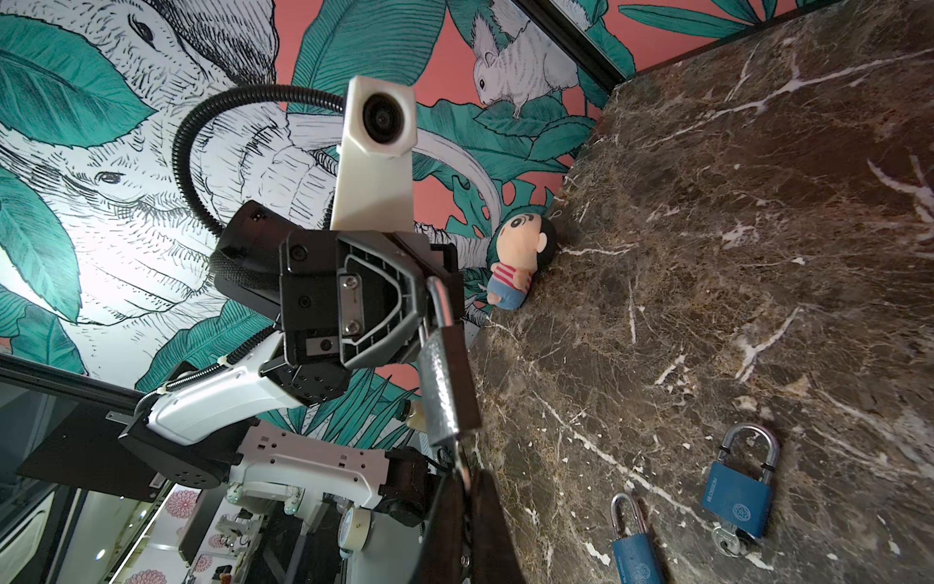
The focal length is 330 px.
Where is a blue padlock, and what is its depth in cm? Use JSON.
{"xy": [634, 552], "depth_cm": 28.6}
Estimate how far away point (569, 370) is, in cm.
45.8
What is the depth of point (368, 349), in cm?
14.7
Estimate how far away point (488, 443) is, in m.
0.551
